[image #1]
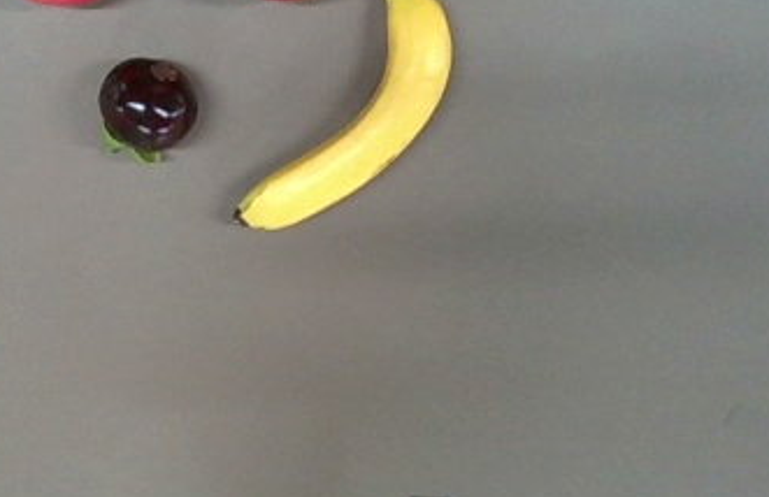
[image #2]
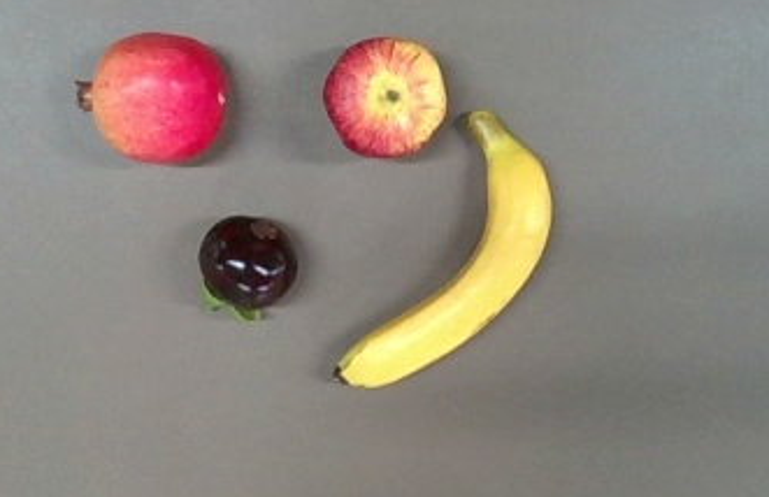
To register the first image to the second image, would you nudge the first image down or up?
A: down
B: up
A
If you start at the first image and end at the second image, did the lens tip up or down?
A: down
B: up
B
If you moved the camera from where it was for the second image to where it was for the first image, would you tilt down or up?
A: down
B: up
A
